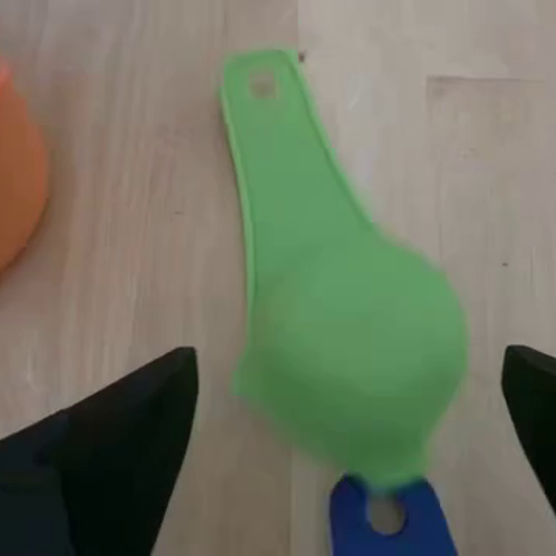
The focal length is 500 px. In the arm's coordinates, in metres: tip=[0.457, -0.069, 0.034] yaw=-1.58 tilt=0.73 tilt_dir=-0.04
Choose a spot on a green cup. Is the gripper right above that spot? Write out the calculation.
Green cup: pixel (345, 348)
Spot straight below the gripper: (342, 378)
Error right in the image ~ 0.001 m
Error up in the image ~ 0.007 m
Image right, in the arm's axes = (cos(yaw), sin(yaw)) = (cos(-1.58), sin(-1.58)) = (-0.009, -1.000)
Image up, in the arm's axes = (-sin(yaw), cos(yaw)) = (1.000, -0.009)
Move = error right * image right + error up * image up = 0.001 * (-0.009, -1.000) + 0.007 * (1.000, -0.009) = (0.007, -0.001) m
New position = tip + move = (0.457, -0.069) + (0.007, -0.001) = (0.464, -0.070) m
Length of the move = sqrt(0.007**2 + (-0.001)**2) = 0.007 m
Lined up (within 0.02 m)? 0.007 < 0.02, so yes
